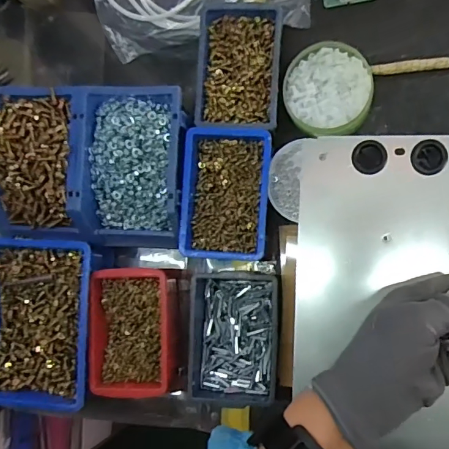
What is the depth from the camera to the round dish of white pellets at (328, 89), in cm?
52.4
